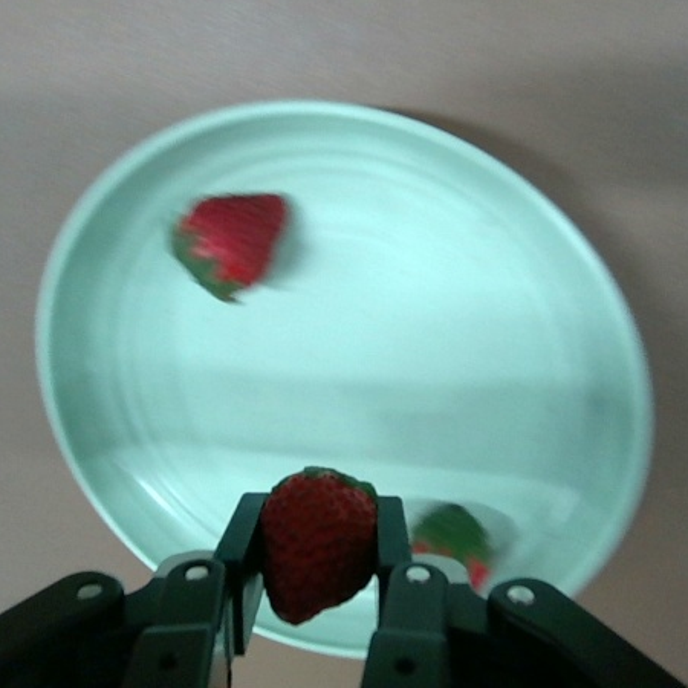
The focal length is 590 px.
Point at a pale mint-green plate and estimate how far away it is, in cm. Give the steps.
Position in the image: (436, 344)
Opposite edges: (39, 321), (645, 361)
Size in the image = sqrt((645 - 39)^2 + (361 - 321)^2) = 607 px
Real size ≈ 18.9 cm
Distance from the camera = focal length * real size / size in the image = 590 * 18.9 / 607 = 18.4 cm
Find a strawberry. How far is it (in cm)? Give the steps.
Position in the image: (317, 512)
Opposite edges: (318, 468), (318, 612)
Size in the image = 612 - 468 = 144 px
Real size ≈ 3.2 cm
Distance from the camera = focal length * real size / size in the image = 590 * 3.2 / 144 = 13.1 cm
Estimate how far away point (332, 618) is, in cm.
23.2
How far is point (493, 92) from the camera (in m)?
0.167
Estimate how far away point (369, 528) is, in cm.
13.8
